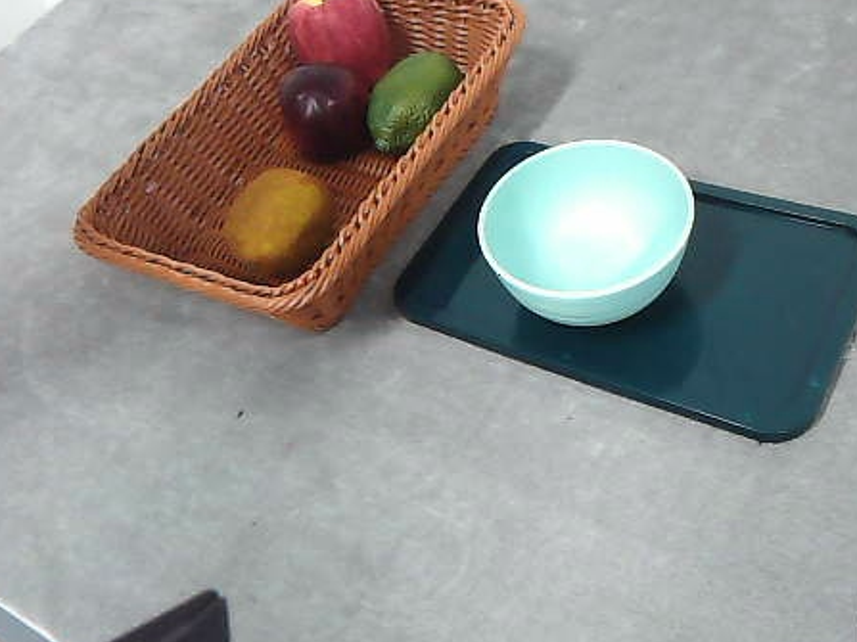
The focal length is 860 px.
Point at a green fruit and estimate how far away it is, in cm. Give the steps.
Position in the image: (411, 98)
Edges: (374, 139), (442, 54)
Size in pixels = √((442 - 374)² + (139 - 54)²) = 109 px
Physical size ≈ 7.2 cm
Distance from the camera = focal length × physical size / size in pixels = 860 × 7.2 / 109 = 56.8 cm
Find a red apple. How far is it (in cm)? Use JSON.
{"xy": [342, 31], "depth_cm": 59.0}
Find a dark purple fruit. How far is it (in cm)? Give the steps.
Position in the image: (323, 108)
Edges: (285, 114), (365, 111)
Size in pixels = √((365 - 285)² + (114 - 111)²) = 80 px
Physical size ≈ 5.3 cm
Distance from the camera = focal length × physical size / size in pixels = 860 × 5.3 / 80 = 57.0 cm
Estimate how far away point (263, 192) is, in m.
0.529
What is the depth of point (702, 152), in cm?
57.7
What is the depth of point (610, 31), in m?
0.664
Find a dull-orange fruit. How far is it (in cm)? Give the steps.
Position in the image: (277, 217)
Edges: (240, 260), (320, 180)
Size in pixels = √((320 - 240)² + (260 - 180)²) = 113 px
Physical size ≈ 6.9 cm
Distance from the camera = focal length × physical size / size in pixels = 860 × 6.9 / 113 = 52.5 cm
